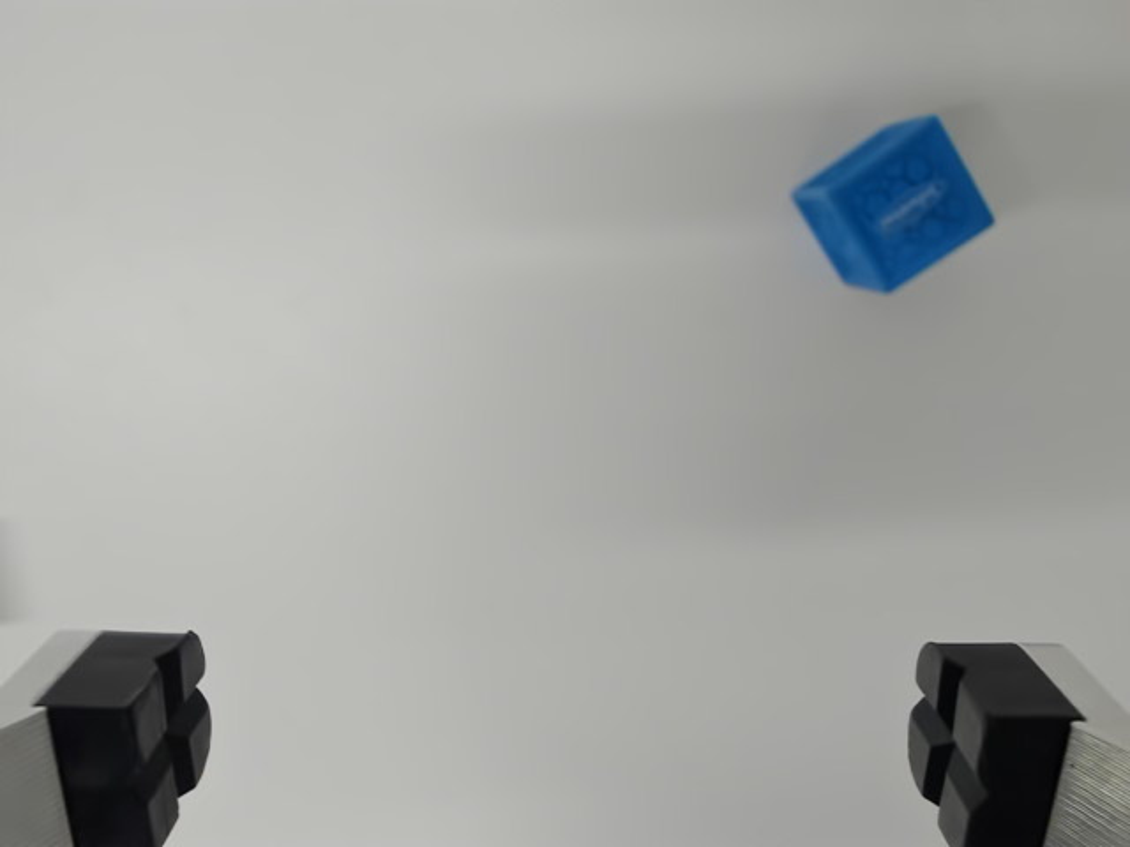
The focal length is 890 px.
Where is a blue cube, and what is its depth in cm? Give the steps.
Position in the image: (896, 202)
Edges: (822, 251), (963, 160)
Span in the image = √((963 − 822)² + (251 − 160)²) = 168 px
Physical span ≈ 7.1 cm
Depth = focal length × physical span / span in the image = 890 × 7.1 / 168 = 37.6 cm
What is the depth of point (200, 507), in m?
0.450
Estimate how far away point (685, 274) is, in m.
0.434
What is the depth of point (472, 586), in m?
0.467
